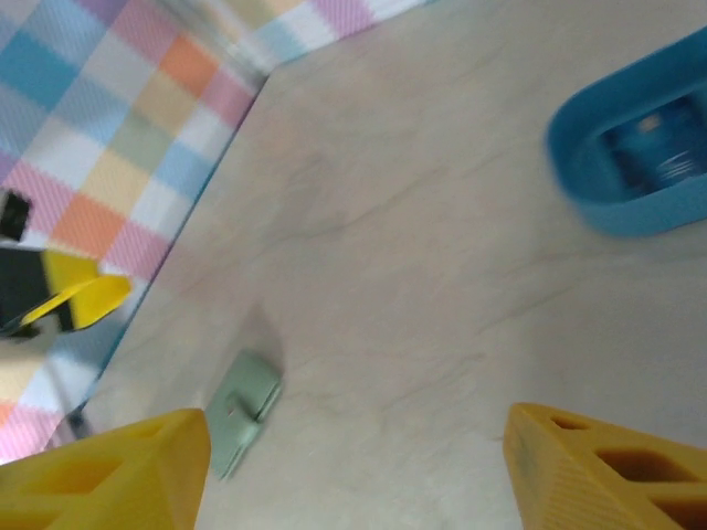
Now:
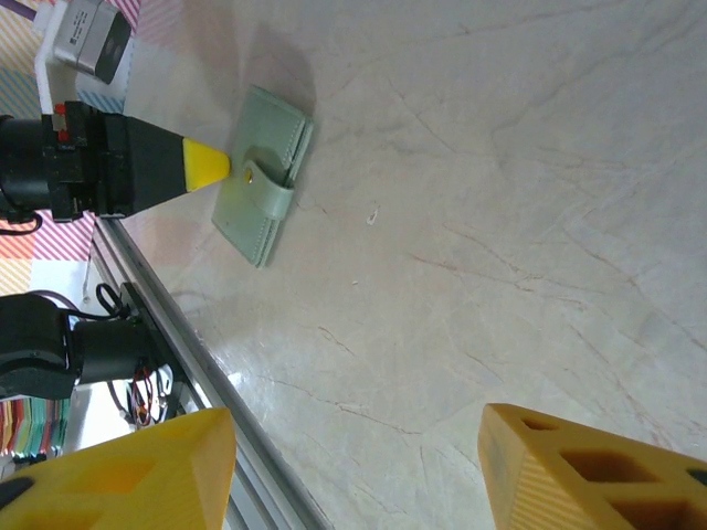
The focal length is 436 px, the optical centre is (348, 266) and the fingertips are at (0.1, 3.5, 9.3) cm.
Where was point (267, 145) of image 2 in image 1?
[248, 390]
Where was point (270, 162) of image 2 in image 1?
[248, 403]
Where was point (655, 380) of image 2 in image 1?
out of view
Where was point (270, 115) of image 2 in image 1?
[253, 372]
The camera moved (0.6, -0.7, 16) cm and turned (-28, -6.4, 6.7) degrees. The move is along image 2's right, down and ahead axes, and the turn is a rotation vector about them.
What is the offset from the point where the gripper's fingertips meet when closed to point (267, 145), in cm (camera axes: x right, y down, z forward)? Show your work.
In image 1: (248, 390)
Lens distortion: small
With the camera's turn undone = (248, 390) rotated by (28, 6.4, -6.7) degrees = (303, 180)
Shift in x = 303 - 267 = 36 px
Pixels from centre = 303 - 348 = -45 px
Depth = (focal length × move right - pixels from centre × move ahead) / shift = (436 × 0.6 - (-45) × 16) / 36 = (261.6 - (-720)) / 36 = 981.6 / 36 = 27.3 cm
Right of the camera = (x - centre x) × depth / focal length = (267 - 348) × 27.3 / 436 = -5.1 cm
Down from the camera = (y - centre y) × depth / focal length = (145 - 266) × 27.3 / 436 = -7.6 cm
Offset = (right, down, depth) - fingertips = (-5.1, -7.6, 27.3) - (0.1, 3.5, 9.3) = (-5.2, -11.1, 18.0) cm
Between the fingers? no
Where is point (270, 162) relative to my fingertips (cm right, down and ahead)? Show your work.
In image 1: (248, 403)
Lens distortion: small
With the camera's turn undone = (248, 403) rotated by (28, 6.4, -6.7) degrees = (305, 192)
Shift in x = 305 - 270 = 35 px
Pixels from centre = 305 - 348 = -43 px
Depth = (focal length × move right - pixels from centre × move ahead) / shift = (436 × 0.6 - (-43) × 16) / 35 = (261.6 - (-688)) / 35 = 949.6 / 35 = 27.1 cm
Right of the camera = (x - centre x) × depth / focal length = (270 - 348) × 27.1 / 436 = -4.8 cm
Down from the camera = (y - centre y) × depth / focal length = (162 - 266) × 27.1 / 436 = -6.5 cm
Offset = (right, down, depth) - fingertips = (-4.8, -6.5, 27.1) - (0.1, 3.5, 9.3) = (-4.9, -10.0, 17.8) cm
Between the fingers? no
